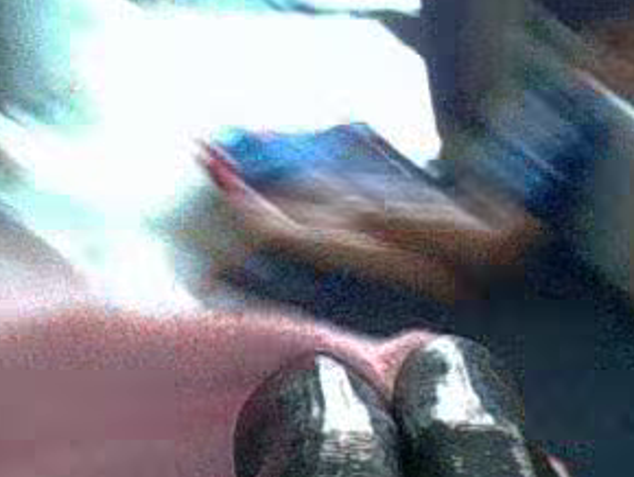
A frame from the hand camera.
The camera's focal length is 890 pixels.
the camera and the spot at <241, 261> less than 2 m apart?

Yes.

camera to the spot at <444, 438> distance pls
Give it in metres.

0.073

How far does the camera sit from the spot at <497, 163>? Give it in metres.

0.990

Is the spot at <353, 184> nearer the camera than the spot at <606, 248> is?

No.

